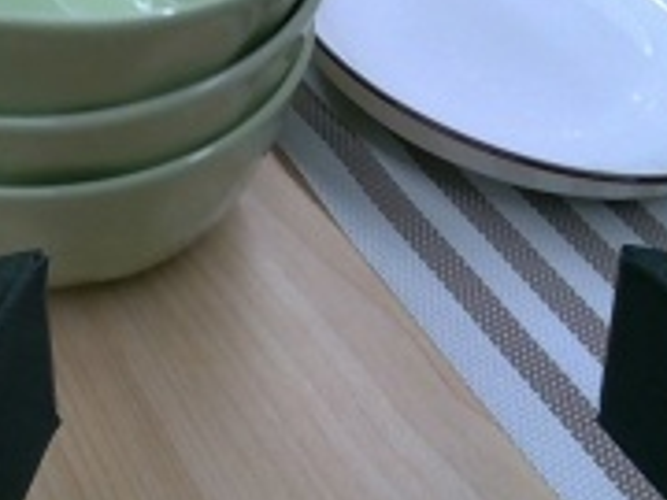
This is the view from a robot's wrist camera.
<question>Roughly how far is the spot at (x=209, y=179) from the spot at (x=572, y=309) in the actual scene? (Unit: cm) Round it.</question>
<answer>approx. 12cm</answer>
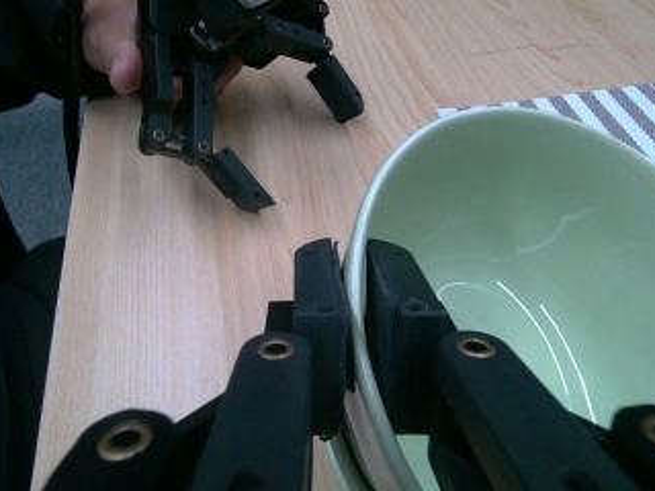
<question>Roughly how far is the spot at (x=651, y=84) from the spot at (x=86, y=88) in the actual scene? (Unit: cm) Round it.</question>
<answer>approx. 40cm</answer>
